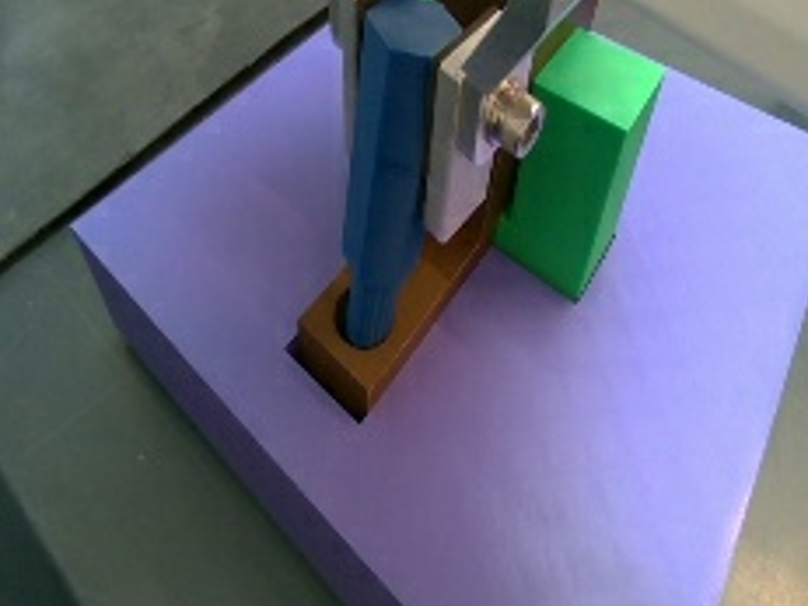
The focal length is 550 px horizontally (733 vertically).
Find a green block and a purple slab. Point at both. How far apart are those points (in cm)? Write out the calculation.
Green block: at (599, 92), depth: about 16.1 cm
Purple slab: at (543, 513), depth: about 15.3 cm
Gap in the image plane: about 9.2 cm
Depth gap = 16.1 - 15.3 = 0.8 cm
Straight-line distance = sqrt(gap in the image plane^2 + depth gap^2) = sqrt(9.2^2 + 0.8^2) = 9.2 cm
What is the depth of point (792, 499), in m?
0.208
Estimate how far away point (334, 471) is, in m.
0.161
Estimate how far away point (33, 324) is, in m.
0.258
